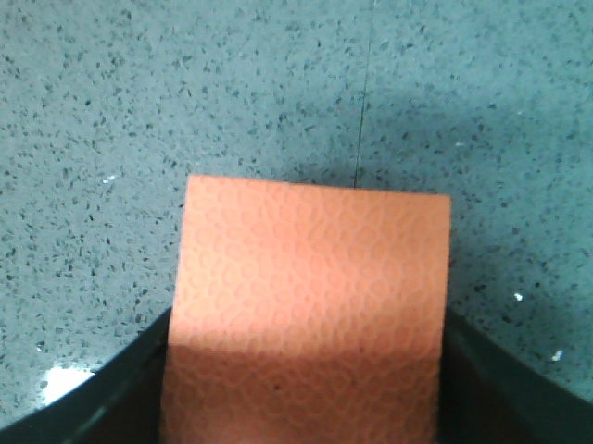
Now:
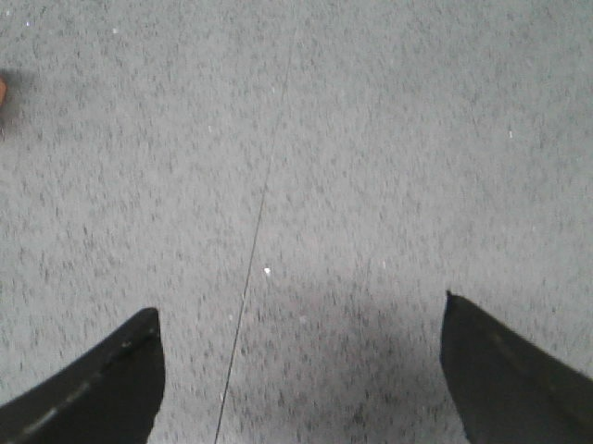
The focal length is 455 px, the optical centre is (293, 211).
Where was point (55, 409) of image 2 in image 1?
on the gripper
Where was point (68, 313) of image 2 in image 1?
out of view
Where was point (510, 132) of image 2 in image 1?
out of view
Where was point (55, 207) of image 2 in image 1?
out of view
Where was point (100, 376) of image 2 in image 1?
on the gripper
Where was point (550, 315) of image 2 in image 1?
out of view
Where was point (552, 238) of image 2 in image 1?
out of view
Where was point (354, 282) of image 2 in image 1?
out of view
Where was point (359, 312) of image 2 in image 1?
out of view
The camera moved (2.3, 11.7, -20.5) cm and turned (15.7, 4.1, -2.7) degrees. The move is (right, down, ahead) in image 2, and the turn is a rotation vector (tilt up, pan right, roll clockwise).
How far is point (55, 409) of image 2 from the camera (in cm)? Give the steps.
In image 1: it moves with the camera, so can't triangulate
Estimated depth ≈ 7.2 cm
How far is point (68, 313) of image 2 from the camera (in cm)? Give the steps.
In image 1: out of view, so can't triangulate
Estimated depth ≈ 30.1 cm
